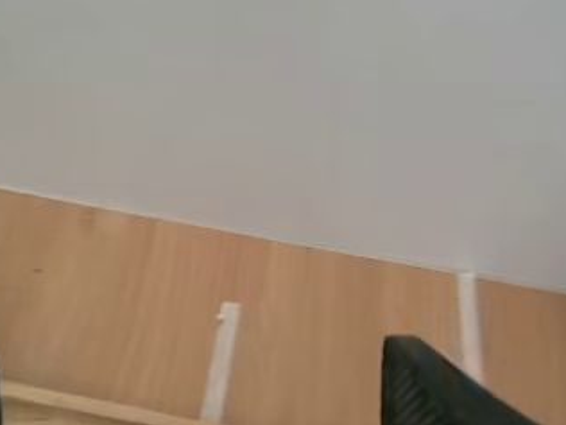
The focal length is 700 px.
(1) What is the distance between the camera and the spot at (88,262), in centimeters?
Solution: Around 47 centimeters.
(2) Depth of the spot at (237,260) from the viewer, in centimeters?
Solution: Estimated at 49 centimeters.
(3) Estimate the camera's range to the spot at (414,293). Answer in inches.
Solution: I'd estimate 19 inches.
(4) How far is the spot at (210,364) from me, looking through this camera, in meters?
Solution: About 0.44 meters.
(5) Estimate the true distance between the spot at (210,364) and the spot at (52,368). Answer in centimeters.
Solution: Estimated: 9 centimeters.
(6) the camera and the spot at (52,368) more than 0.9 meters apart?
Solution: No
